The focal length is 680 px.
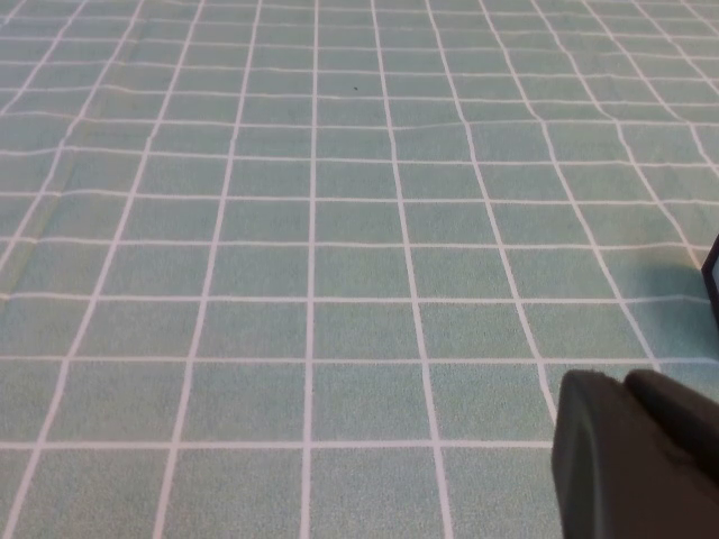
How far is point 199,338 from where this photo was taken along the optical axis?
0.966 ft

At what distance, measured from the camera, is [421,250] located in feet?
1.114

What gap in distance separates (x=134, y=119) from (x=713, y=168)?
353mm

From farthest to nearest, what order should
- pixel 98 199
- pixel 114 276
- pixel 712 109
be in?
pixel 712 109
pixel 98 199
pixel 114 276

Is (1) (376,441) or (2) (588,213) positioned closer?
(1) (376,441)

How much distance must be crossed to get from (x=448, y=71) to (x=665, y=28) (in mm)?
199

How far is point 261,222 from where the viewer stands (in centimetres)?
35.6

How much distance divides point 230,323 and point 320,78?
24.8cm

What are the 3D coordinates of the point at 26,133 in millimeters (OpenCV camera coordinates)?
(-202, -90, 421)

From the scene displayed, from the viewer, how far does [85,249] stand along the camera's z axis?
1.109ft

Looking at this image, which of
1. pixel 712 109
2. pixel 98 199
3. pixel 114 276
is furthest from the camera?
pixel 712 109

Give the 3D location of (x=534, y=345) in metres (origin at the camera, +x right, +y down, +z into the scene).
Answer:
(0.077, 0.029, 0.293)

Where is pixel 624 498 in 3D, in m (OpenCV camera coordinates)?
(0.030, 0.024, 0.075)

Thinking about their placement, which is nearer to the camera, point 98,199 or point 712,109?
point 98,199

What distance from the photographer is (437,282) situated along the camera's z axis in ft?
1.058

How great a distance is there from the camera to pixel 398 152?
41.0 centimetres

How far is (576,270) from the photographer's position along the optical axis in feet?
1.081

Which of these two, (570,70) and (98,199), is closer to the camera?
(98,199)

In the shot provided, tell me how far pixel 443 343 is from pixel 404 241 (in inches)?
2.78

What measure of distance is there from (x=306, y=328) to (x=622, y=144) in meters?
0.243

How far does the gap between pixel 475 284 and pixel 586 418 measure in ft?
0.749

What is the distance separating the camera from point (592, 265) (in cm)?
33.3

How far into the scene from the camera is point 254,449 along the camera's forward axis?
25.4 cm
